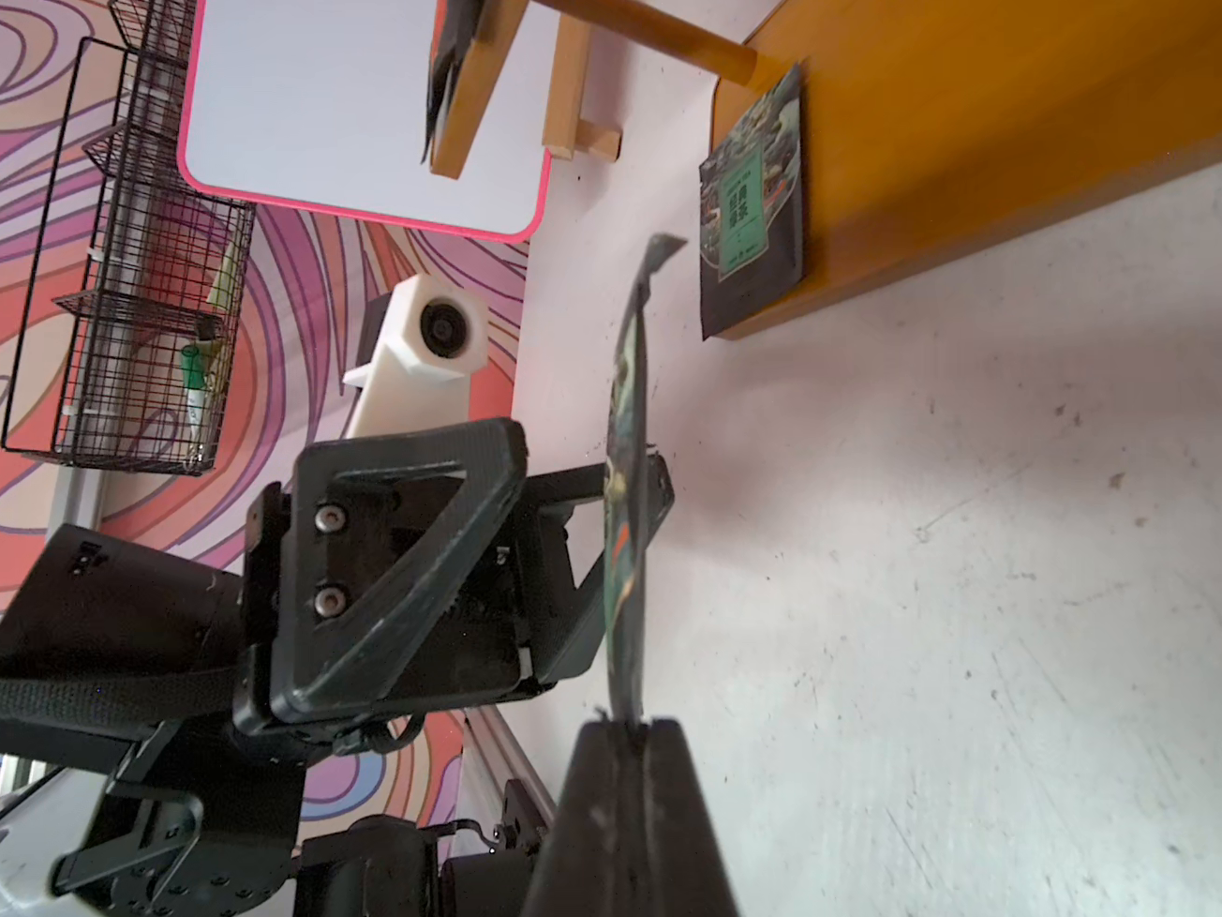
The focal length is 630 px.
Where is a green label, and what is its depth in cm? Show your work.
Position in the image: (739, 194)
Edge pixels: (743, 159), (743, 265)
Apparent span = 265 − 159 = 106 px
Physical span ≈ 4.6 cm
Depth = focal length × physical span / apparent span = 630 × 4.6 / 106 = 27.3 cm
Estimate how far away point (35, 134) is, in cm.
57.3
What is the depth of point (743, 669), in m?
0.260
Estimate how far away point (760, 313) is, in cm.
26.6
